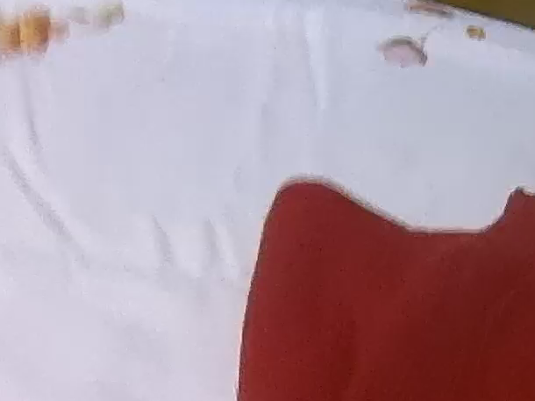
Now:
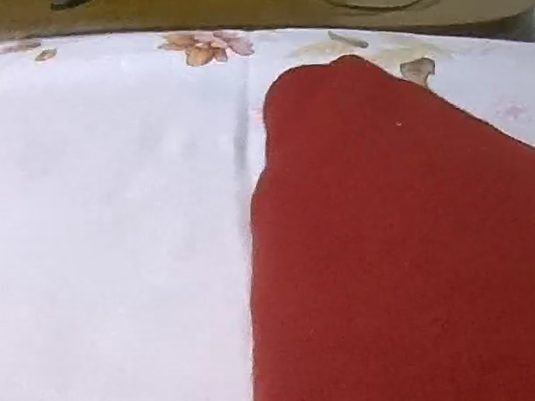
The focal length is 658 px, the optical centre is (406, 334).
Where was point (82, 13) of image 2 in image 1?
out of view
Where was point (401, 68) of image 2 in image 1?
out of view
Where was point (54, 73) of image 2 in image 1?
[496, 60]
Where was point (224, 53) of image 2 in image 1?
out of view
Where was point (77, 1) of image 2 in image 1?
out of view
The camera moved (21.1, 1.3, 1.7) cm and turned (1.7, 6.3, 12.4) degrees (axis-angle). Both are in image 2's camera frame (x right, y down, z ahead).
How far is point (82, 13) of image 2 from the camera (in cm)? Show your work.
In image 1: out of view, so can't triangulate
Depth ≈ 66.5 cm
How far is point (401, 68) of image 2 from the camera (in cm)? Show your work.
In image 1: out of view, so can't triangulate
Depth ≈ 41.8 cm
